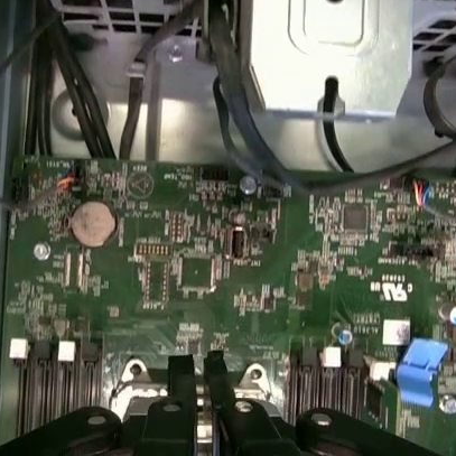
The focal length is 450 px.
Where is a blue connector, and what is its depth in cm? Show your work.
Position in the image: (425, 354)
Edge pixels: (410, 402), (427, 340)
Apparent size = √((427 − 410)² + (402 − 340)²) = 64 px
Actual size ≈ 3.0 cm
Depth = focal length × actual size / apparent size = 450 × 3.0 / 64 = 21.1 cm
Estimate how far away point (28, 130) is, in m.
0.220
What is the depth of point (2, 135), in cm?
19.9
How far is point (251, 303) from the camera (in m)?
0.208
